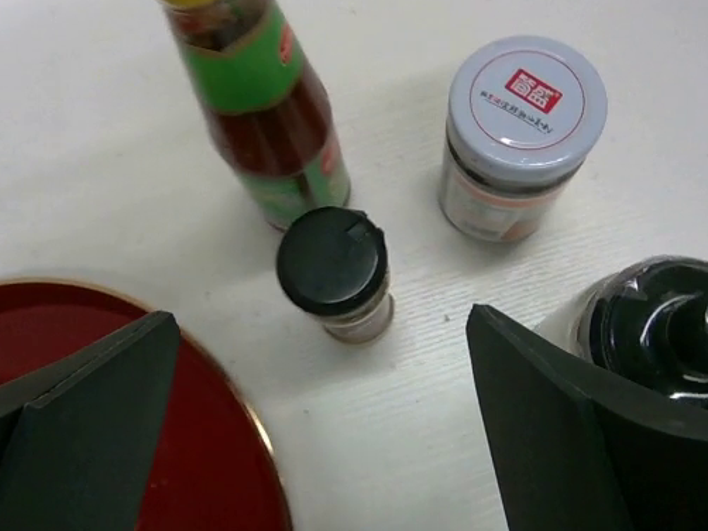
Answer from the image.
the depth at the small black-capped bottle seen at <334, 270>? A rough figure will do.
20 cm, roughly.
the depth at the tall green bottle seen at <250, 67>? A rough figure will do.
17 cm, roughly.
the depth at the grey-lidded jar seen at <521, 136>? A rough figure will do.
22 cm, roughly.
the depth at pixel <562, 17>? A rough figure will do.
34 cm, roughly.
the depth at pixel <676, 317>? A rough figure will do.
16 cm, roughly.
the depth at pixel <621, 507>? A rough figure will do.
7 cm, roughly.
